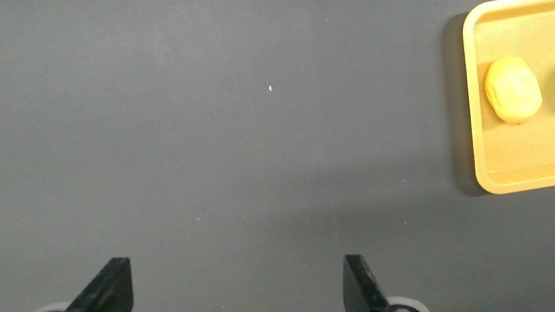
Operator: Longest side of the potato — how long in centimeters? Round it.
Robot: 8 cm.
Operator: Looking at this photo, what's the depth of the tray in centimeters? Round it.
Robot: 54 cm.
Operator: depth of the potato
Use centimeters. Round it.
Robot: 47 cm.
